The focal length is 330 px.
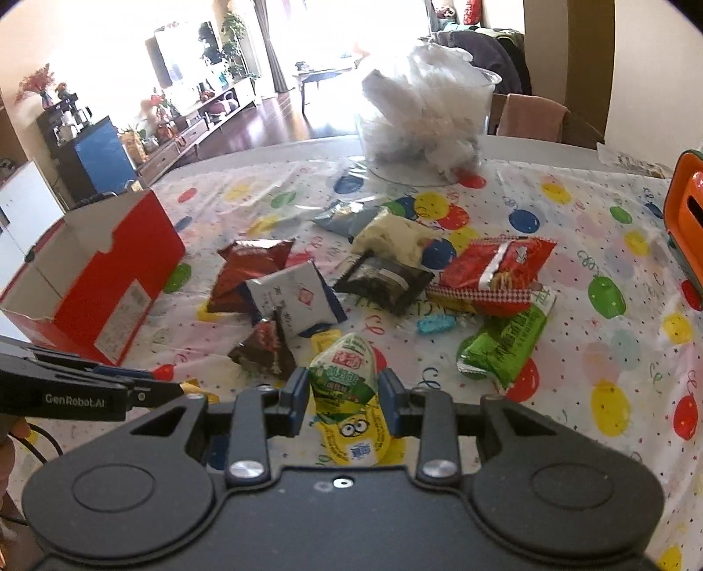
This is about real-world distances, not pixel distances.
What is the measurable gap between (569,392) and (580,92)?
85.35 inches

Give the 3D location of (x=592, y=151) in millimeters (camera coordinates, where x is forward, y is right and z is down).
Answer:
(454, 484, -291)

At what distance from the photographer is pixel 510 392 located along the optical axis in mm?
220

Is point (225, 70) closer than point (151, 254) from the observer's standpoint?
No

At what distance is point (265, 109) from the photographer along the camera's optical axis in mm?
3650

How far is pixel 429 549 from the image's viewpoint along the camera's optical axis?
3.8 centimetres

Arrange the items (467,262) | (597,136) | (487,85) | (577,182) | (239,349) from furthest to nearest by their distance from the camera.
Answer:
(597,136)
(577,182)
(487,85)
(467,262)
(239,349)

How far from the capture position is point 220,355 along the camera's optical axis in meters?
0.291

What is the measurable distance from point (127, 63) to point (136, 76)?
0.193 meters

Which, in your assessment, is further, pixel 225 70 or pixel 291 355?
pixel 225 70

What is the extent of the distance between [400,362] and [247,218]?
306mm

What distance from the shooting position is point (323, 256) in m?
0.358

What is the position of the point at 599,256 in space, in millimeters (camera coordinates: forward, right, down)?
(288, 289, -50)

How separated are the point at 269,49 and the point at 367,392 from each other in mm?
5000

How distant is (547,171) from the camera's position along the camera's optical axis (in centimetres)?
41.2

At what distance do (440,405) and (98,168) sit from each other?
8.346ft

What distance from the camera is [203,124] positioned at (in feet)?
9.111

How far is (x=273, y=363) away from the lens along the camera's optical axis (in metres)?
0.252

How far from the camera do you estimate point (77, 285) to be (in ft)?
0.816

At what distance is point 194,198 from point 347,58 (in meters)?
3.664

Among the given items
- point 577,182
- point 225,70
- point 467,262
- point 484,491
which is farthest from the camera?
point 225,70

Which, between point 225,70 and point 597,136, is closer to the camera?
point 597,136

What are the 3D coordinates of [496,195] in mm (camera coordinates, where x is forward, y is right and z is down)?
(384, 200, -138)
